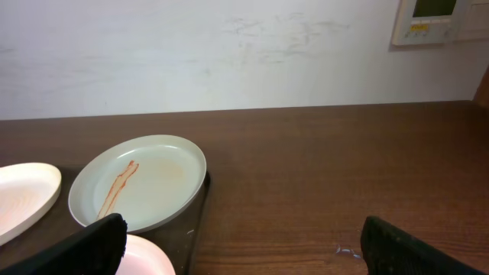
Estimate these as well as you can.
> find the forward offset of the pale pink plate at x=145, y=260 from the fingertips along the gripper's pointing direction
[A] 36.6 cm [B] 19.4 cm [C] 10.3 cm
C
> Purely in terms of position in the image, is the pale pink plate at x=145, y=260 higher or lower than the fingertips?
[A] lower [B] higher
A
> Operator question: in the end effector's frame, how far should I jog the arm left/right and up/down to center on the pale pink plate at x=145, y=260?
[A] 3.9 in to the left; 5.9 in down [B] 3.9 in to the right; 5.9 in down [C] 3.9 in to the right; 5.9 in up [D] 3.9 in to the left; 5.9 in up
A
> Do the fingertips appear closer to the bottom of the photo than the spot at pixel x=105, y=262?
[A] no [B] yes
A
